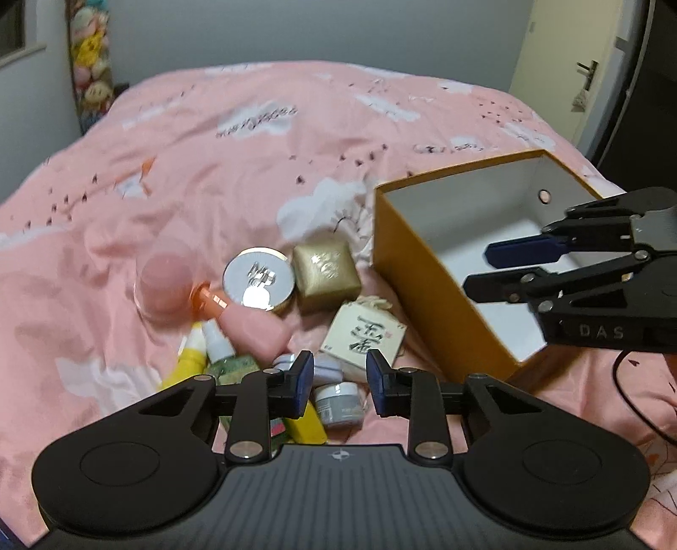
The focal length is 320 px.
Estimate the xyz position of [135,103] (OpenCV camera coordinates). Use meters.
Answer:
(-0.612, -0.532, 0.681)

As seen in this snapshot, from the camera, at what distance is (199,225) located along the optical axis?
33.2cm

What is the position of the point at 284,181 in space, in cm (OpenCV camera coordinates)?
(-7.1, -12.8, 38.4)

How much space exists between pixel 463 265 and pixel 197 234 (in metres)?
0.319

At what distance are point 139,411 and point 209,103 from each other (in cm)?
69.0

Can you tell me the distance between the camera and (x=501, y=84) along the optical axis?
80.37 inches

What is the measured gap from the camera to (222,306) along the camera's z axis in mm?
267

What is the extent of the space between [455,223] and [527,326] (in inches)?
6.46

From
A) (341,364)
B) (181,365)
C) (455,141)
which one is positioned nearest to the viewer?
(181,365)

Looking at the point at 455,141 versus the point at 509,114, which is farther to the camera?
the point at 509,114

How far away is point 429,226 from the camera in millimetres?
376

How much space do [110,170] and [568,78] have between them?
2.641 metres

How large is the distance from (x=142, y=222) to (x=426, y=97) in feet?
3.211

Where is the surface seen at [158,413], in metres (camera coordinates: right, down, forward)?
(-0.053, 0.038, 0.074)

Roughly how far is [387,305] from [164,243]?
0.250 metres

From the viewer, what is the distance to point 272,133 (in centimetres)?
55.4

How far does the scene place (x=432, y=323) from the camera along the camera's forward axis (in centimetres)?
28.1

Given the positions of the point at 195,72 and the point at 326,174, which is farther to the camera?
the point at 195,72

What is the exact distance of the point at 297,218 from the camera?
35.5 cm

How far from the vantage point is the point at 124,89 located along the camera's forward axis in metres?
1.388

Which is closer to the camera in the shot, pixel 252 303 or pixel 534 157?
pixel 252 303

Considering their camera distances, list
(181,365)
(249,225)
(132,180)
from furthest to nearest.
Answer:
(132,180) → (249,225) → (181,365)

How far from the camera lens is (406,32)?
5.336 feet
